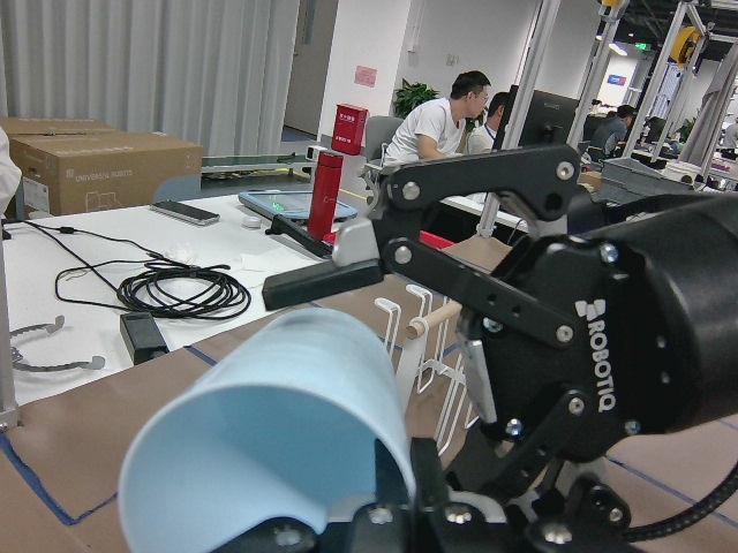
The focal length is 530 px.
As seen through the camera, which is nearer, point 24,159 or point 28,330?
point 28,330

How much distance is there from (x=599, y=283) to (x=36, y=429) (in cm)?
54.1

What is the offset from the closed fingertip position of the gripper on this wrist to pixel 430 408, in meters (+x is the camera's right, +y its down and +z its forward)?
(0.060, 0.109, 0.514)

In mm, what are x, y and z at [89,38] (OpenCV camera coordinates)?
(-1688, -1411, 3152)

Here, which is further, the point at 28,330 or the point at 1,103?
the point at 1,103

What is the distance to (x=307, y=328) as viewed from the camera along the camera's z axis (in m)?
0.17

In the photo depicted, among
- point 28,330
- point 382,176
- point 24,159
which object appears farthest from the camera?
point 24,159

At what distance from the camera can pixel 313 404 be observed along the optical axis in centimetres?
19.7

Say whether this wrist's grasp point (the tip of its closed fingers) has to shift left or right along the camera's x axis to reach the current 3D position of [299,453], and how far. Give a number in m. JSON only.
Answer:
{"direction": "left", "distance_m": 0.039}

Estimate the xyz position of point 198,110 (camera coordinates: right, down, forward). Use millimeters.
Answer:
(-1299, -1234, 3961)

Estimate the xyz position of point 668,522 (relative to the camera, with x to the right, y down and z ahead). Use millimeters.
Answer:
(115, 97, 208)

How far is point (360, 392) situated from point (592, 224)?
0.14 meters

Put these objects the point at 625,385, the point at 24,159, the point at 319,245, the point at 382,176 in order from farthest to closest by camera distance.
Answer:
the point at 24,159
the point at 319,245
the point at 625,385
the point at 382,176

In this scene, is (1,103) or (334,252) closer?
(334,252)

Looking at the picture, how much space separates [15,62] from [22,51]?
0.07 m

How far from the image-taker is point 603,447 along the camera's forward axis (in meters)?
0.19

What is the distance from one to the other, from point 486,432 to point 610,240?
76mm

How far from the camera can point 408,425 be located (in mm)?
633

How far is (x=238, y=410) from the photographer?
7.56 inches

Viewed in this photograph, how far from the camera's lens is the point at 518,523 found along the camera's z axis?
19.5 centimetres

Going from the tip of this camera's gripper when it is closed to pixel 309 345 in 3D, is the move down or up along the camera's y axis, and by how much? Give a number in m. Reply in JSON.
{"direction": "up", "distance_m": 0.038}

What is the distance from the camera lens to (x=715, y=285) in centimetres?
15.8

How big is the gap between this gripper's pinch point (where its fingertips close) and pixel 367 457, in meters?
0.03

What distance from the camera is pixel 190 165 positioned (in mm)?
3123

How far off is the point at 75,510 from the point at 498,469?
414mm

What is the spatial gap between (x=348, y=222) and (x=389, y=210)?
14mm

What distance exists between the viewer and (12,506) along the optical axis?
433mm
